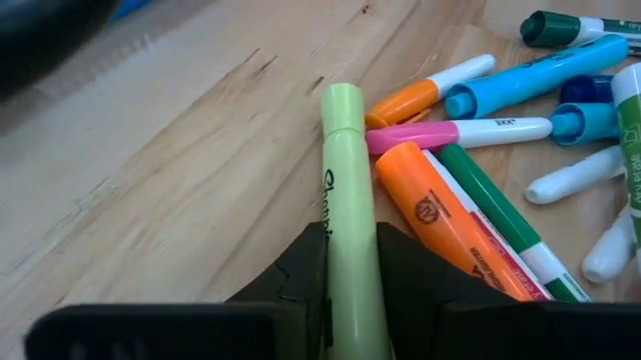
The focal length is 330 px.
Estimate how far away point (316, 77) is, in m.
0.155
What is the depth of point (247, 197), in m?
0.117
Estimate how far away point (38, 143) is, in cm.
11.9
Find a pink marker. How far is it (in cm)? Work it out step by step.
Position in the image: (486, 131)
Endpoints: (457, 120), (459, 144)
Apparent size = √((459 - 457)² + (144 - 120)²) = 24 px
Real size ≈ 1.0 cm
Depth = focal length · real size / apparent size = 330 · 1.0 / 24 = 13.8 cm
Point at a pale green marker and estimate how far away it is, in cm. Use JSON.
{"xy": [359, 324], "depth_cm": 8.4}
